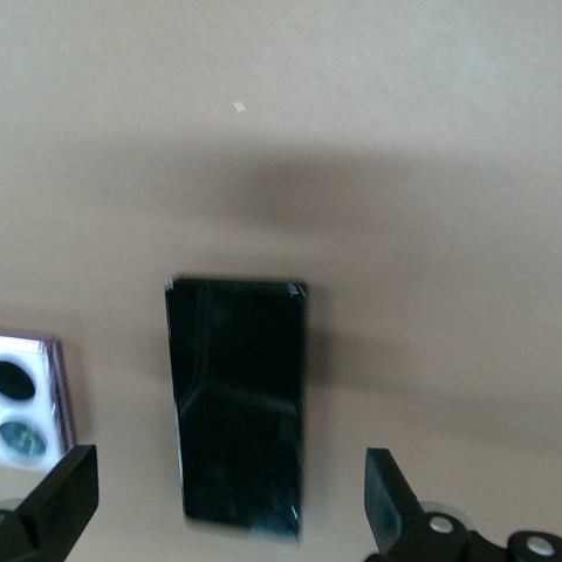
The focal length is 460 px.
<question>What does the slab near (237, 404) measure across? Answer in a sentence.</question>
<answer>In reality, the slab near (237, 404) is 67 millimetres wide.</answer>
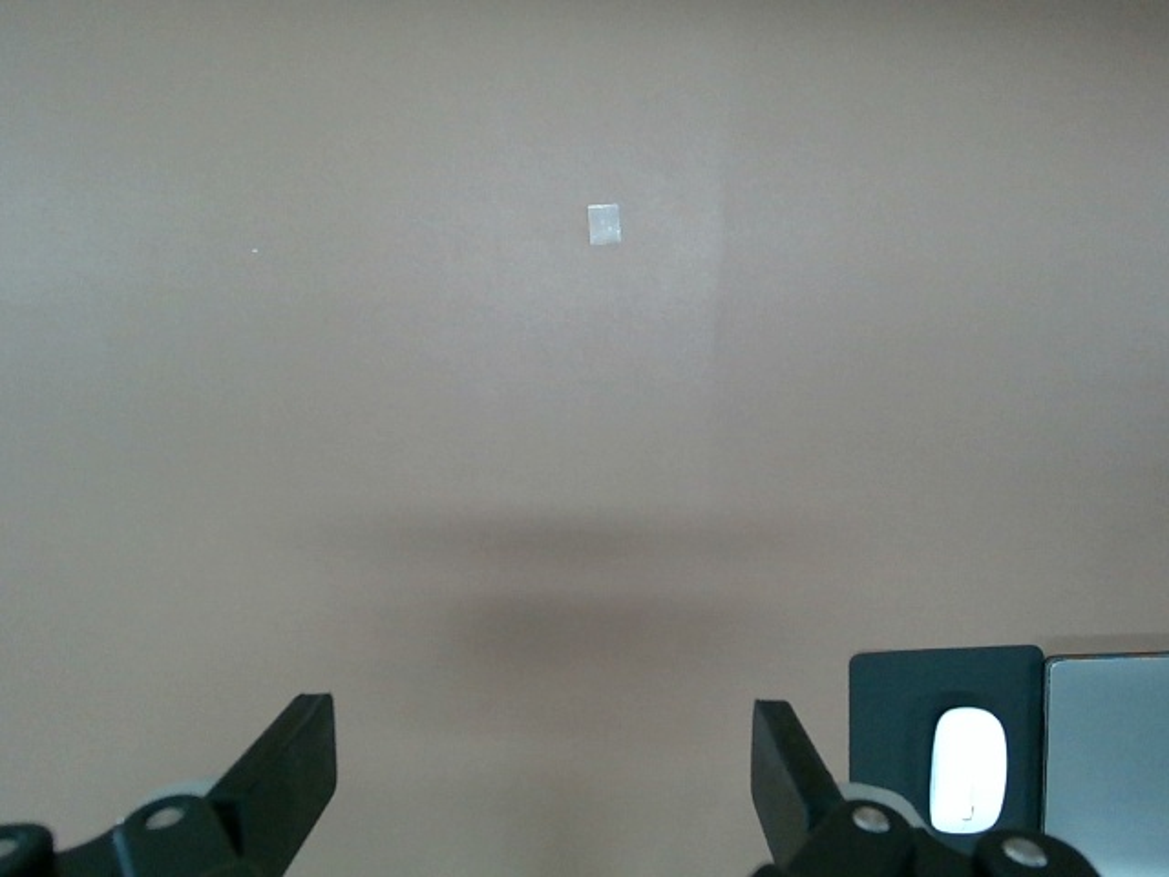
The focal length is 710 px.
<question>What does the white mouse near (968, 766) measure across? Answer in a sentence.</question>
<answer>In reality, the white mouse near (968, 766) is 62 millimetres wide.</answer>
